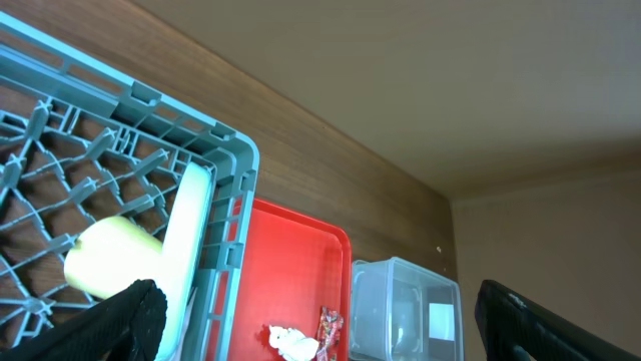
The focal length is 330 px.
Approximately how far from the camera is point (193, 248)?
24.3cm

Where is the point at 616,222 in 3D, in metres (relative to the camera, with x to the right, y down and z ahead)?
(0.726, 0.100, 0.790)

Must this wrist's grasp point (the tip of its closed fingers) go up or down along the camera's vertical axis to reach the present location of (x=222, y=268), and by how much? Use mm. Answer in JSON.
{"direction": "down", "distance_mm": 68}

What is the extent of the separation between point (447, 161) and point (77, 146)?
768 millimetres

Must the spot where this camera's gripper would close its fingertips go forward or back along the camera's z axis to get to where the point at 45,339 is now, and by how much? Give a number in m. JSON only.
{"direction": "back", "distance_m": 0.034}

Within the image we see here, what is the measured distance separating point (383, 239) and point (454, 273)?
0.398 meters

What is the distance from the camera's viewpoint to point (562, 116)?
0.624m

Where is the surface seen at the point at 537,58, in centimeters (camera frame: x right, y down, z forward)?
(33.2, -18.8, 49.4)

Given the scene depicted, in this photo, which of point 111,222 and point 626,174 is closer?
point 111,222

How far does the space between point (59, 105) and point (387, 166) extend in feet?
2.219

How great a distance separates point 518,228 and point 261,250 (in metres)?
0.796

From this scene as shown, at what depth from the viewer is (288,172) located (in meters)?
0.591

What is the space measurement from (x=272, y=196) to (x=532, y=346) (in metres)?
0.499

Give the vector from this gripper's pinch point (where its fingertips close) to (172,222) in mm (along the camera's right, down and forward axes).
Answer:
(-106, -4, 139)

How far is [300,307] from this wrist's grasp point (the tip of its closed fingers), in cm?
48.2

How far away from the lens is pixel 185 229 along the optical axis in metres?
0.239

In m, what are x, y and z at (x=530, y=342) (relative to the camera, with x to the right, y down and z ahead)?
(0.046, 0.035, 0.071)

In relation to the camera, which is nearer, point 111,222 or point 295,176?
point 111,222

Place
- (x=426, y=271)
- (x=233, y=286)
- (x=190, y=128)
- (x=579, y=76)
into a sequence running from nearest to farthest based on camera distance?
(x=233, y=286) → (x=190, y=128) → (x=579, y=76) → (x=426, y=271)

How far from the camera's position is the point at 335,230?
0.630 meters

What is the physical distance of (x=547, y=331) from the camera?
6.6 centimetres

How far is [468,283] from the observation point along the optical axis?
1.002 meters

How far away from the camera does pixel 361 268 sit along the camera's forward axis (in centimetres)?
65.0

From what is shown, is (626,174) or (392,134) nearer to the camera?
(392,134)

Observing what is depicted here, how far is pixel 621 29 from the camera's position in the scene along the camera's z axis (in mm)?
439

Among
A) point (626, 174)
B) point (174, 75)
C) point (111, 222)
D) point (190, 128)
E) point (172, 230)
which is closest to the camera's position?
point (172, 230)

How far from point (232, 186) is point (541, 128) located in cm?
63.2
